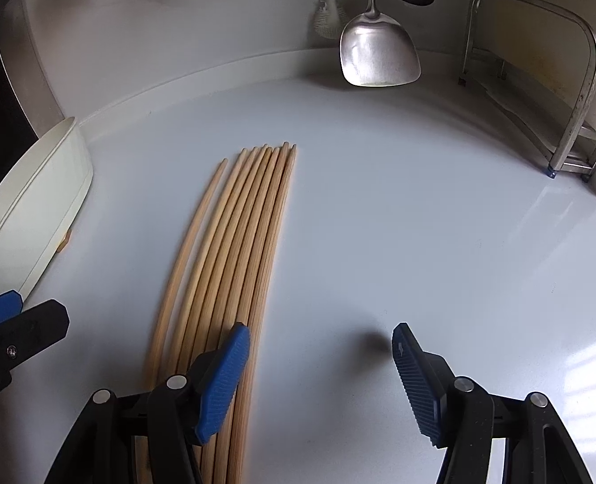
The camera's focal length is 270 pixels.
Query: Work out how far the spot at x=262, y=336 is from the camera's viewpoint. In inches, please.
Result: 5.0in
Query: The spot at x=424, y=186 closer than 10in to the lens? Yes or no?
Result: yes
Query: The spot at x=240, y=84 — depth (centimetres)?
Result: 34.3cm
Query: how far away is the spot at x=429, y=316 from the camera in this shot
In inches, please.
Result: 4.8in
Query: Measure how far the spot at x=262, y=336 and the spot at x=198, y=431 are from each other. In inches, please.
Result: 2.7in
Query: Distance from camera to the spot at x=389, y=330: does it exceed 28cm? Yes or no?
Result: no
